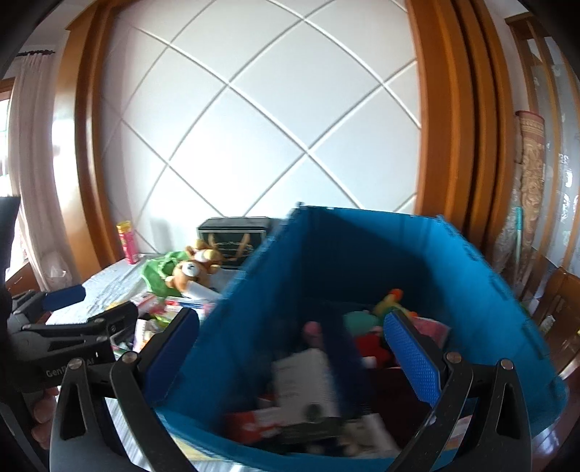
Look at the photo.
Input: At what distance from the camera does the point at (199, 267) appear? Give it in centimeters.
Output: 62.6 centimeters.
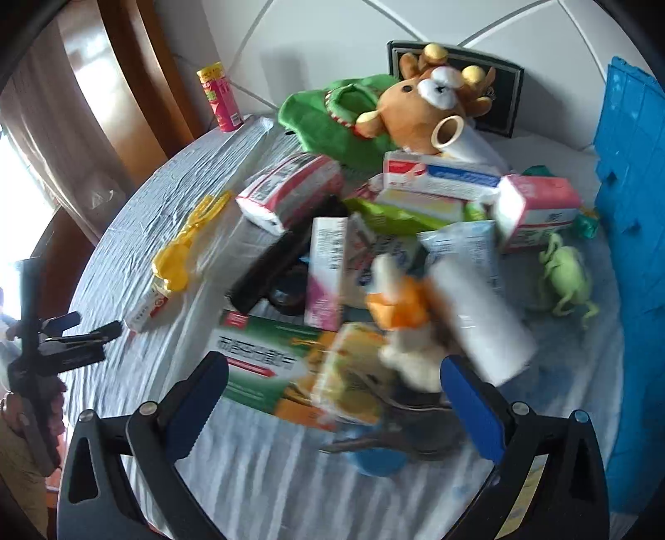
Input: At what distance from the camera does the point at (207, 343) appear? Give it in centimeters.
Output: 24.6 centimeters.
